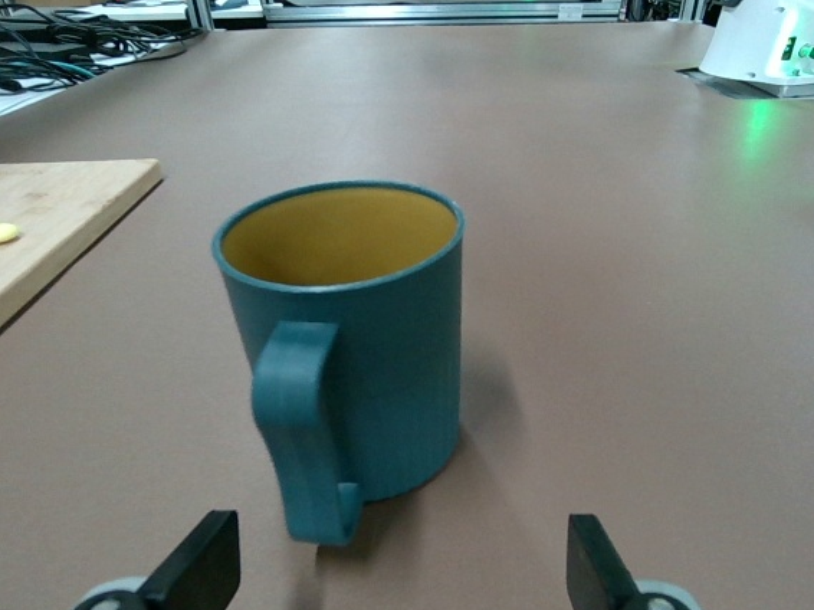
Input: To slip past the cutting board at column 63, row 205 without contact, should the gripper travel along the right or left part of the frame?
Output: right
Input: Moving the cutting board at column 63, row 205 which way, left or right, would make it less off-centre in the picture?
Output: right
